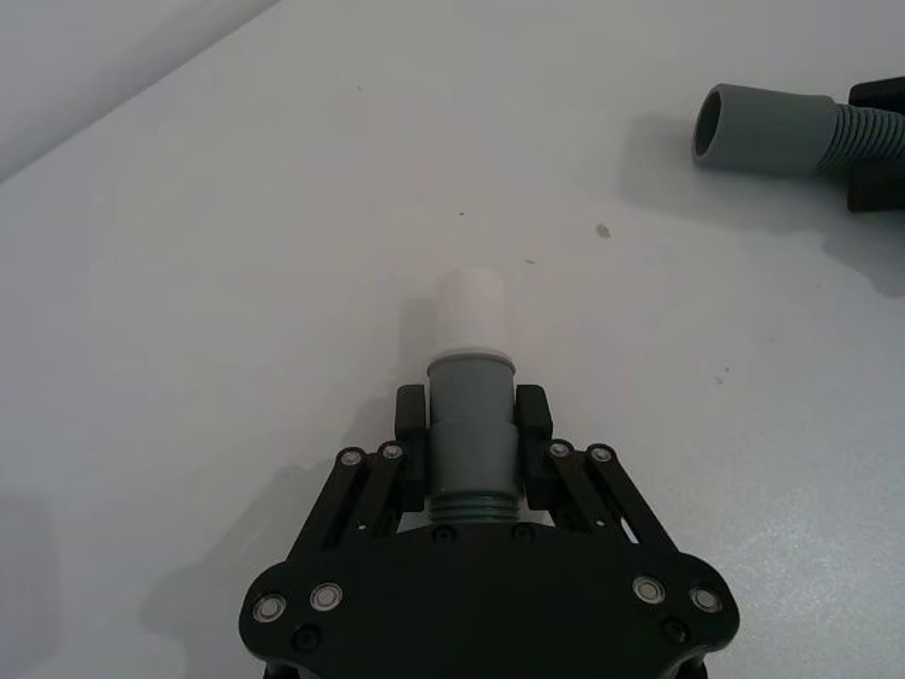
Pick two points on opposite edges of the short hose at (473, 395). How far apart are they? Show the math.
Real span ≈ 2.3 cm
Edges: (429, 397), (514, 395)
Span in the image = √((514 - 429)² + (397 - 395)²) = 85 px
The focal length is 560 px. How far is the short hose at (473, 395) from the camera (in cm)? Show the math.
Distance from the camera = focal length · real span / span in the image = 560 · 2.3 / 85 = 15.2 cm
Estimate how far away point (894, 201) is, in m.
0.229
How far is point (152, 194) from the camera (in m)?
0.184
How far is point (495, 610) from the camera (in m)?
0.093
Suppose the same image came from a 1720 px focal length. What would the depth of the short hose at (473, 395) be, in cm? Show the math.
Distance from the camera = focal length · real span / span in the image = 1720 · 2.3 / 85 = 46.5 cm
